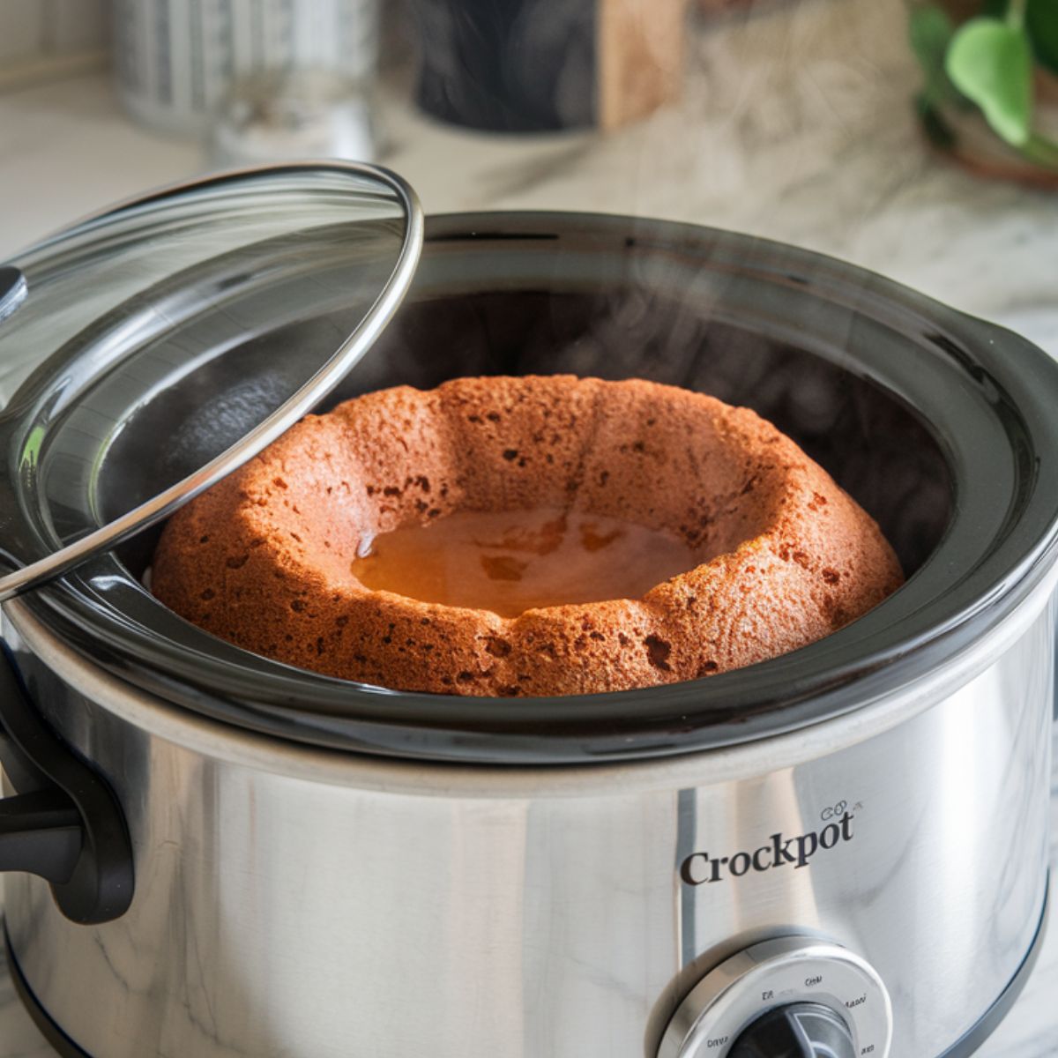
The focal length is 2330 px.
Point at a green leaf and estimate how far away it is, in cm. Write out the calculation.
Position in the image: (994, 74)
Edge pixels: (972, 18), (1022, 143)
Span in the image = √((1022 − 972)² + (143 − 18)²) = 135 px
Real span ≈ 6.5 cm
Depth = focal length × real span / span in the image = 2330 × 6.5 / 135 = 112.2 cm
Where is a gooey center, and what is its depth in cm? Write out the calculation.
Position in the image: (520, 559)
Edge pixels: (353, 562), (702, 555)
Span in the image = √((702 − 353)² + (562 − 555)²) = 349 px
Real span ≈ 10.3 cm
Depth = focal length × real span / span in the image = 2330 × 10.3 / 349 = 68.8 cm
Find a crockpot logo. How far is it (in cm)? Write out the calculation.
Position in the image: (766, 853)
Edge pixels: (681, 877), (851, 830)
Span in the image = √((851 − 681)² + (877 − 830)²) = 176 px
Real span ≈ 4.2 cm
Depth = focal length × real span / span in the image = 2330 × 4.2 / 176 = 55.6 cm
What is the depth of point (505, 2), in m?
1.152
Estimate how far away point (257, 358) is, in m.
0.699
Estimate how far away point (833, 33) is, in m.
1.285
